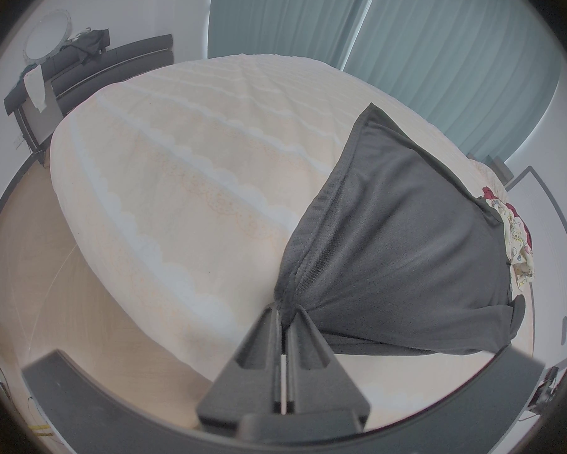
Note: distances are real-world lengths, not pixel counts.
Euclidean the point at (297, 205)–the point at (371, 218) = 69 millimeters
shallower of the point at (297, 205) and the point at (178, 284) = The point at (178, 284)
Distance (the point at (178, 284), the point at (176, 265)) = 12 millimeters
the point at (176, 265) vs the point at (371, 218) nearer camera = The point at (176, 265)
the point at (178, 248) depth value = 92 millimeters
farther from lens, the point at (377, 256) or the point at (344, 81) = The point at (344, 81)
